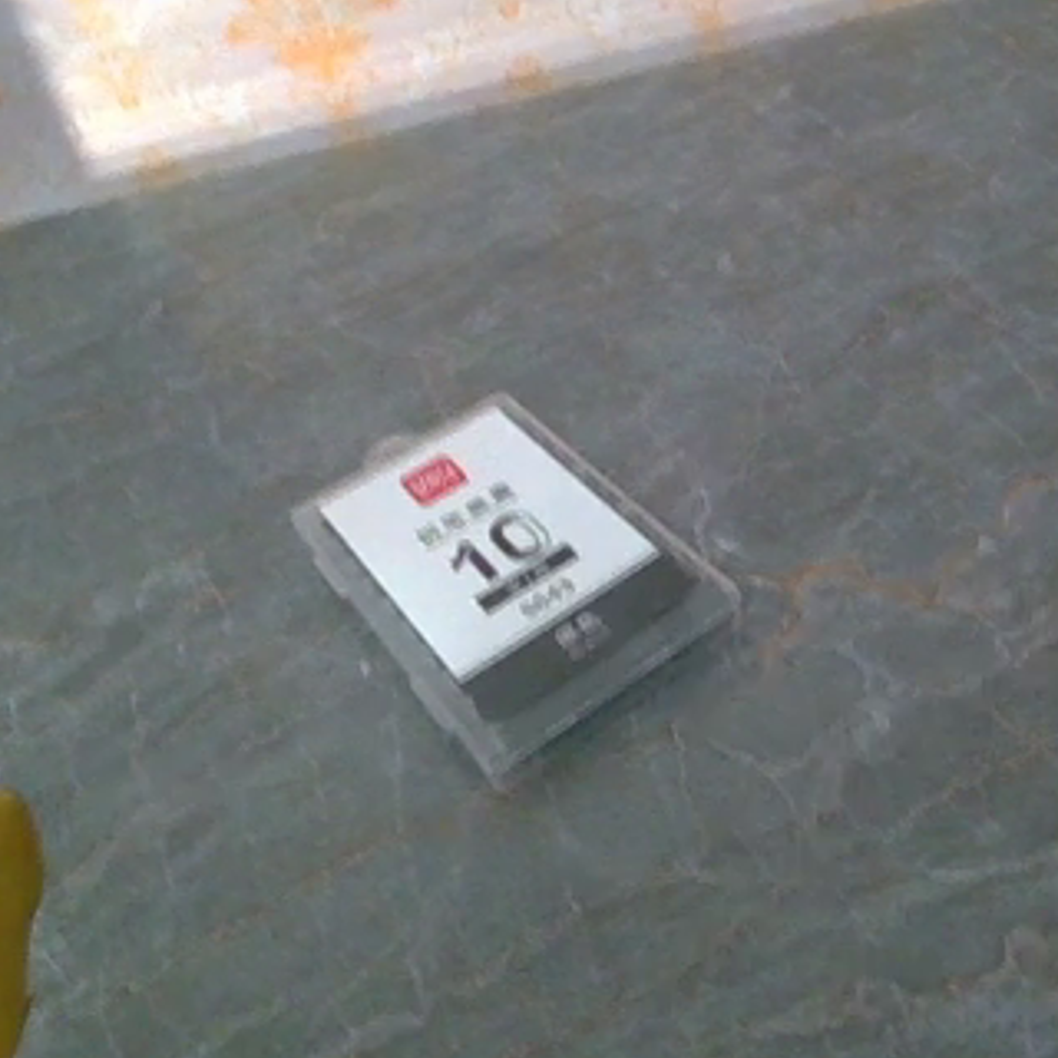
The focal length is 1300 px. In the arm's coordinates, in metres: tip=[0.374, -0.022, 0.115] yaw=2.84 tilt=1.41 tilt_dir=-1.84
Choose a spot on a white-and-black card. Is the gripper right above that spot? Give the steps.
White-and-black card: pixel (514, 576)
Spot straight below the gripper: below the picture
Gap right in the picture: about -0.053 m
Gap up in the picture: about 0.125 m
Picture right, in the arm's axes = (cos(yaw), sin(yaw)) = (cos(2.84), sin(2.84)) = (-0.955, 0.297)
Picture up, in the arm's axes = (-sin(yaw), cos(yaw)) = (-0.297, -0.955)
Move = gap right * picture right + gap up * picture up = -0.053 * (-0.955, 0.297) + 0.125 * (-0.297, -0.955) = (0.013, -0.135) m
New position = tip + move = (0.374, -0.022) + (0.013, -0.135) = (0.387, -0.157) m
Distance to move = sqrt(0.013^2 + (-0.135)^2) = 0.136 m
Lined up (within 0.02 m)? 0.136 >= 0.02, so no
